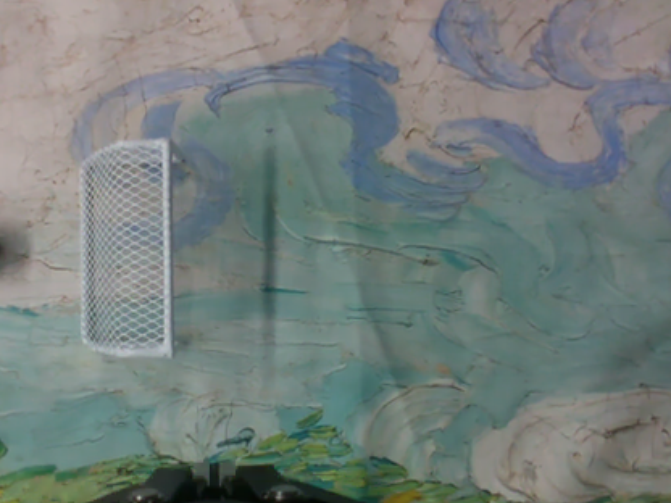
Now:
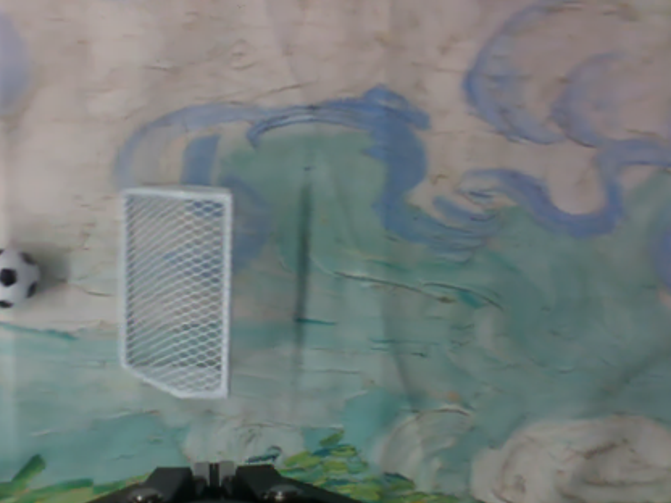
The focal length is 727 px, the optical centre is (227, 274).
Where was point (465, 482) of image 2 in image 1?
[465, 469]
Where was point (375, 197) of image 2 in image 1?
[342, 156]
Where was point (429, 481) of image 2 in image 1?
[423, 467]
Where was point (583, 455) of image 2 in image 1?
[602, 435]
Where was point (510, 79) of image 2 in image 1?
[479, 27]
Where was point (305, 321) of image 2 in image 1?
[274, 290]
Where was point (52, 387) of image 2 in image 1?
[14, 366]
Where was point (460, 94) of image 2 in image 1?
[429, 43]
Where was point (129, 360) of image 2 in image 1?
[90, 335]
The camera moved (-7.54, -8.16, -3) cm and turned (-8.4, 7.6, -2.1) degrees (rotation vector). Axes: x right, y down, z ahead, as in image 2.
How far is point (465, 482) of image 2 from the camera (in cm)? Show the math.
In image 1: (465, 469)
Lens distortion: small
Corrected for the turn = (465, 469) rotated by (8.4, -7.6, 2.1) degrees = (352, 360)
Shift in y = 360 - 482 = -122 px
Pixels from centre = 360 - 274 = 86 px
Depth = (focal length · move down - pixels from centre · move ahead) / shift = (727 · (-8.16) - 86 · (-3)) / (-122) = (-5932.32 - (-258)) / (-122) = -5674.32 / (-122) = 46.5 cm
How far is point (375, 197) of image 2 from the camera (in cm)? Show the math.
In image 1: (342, 156)
Lens distortion: small
Corrected for the turn = (342, 156) rotated by (8.4, -7.6, 2.1) degrees = (253, 48)
Shift in y = 48 - 197 = -149 px
Pixels from centre = 48 - 274 = -226 px
Depth = (focal length · move down - pixels from centre · move ahead) / shift = (727 · (-8.16) - (-226) · (-3)) / (-149) = (-5932.32 - 678) / (-149) = -6610.32 / (-149) = 44.4 cm
